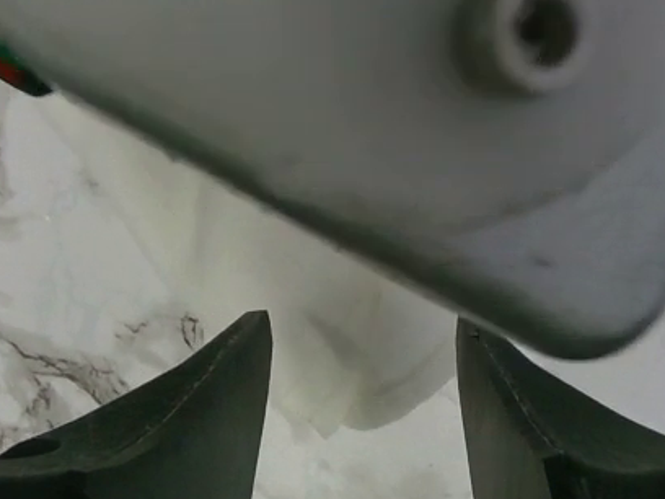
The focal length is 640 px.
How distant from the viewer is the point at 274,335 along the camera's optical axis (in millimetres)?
219

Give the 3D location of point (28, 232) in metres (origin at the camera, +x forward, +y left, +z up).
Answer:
(0.228, 0.104, 0.006)

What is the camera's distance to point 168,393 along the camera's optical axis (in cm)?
9.9

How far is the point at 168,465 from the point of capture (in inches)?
3.30

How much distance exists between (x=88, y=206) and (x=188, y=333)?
0.176ft

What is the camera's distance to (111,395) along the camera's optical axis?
0.797 feet

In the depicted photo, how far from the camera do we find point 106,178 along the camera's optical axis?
0.214m

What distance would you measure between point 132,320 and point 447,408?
0.113 metres

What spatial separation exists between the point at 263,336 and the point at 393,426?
94 mm

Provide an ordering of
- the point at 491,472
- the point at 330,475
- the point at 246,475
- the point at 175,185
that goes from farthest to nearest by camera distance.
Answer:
the point at 330,475 > the point at 175,185 > the point at 246,475 > the point at 491,472

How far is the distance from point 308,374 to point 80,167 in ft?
0.333

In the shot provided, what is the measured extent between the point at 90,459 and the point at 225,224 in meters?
0.141

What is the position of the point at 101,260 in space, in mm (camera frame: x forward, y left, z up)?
(224, 78, -4)

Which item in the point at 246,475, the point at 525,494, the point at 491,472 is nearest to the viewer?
the point at 525,494

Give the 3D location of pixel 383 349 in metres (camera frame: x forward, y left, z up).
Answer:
(0.211, -0.017, -0.033)

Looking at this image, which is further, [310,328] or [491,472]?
[310,328]

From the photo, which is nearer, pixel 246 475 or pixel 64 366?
pixel 246 475

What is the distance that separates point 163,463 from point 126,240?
149 millimetres

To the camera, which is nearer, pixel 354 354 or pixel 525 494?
pixel 525 494

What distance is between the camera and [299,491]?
0.238 meters

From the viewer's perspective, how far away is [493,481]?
10.2 centimetres

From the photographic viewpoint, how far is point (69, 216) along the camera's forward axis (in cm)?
22.2

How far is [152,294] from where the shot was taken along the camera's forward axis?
22.5 cm
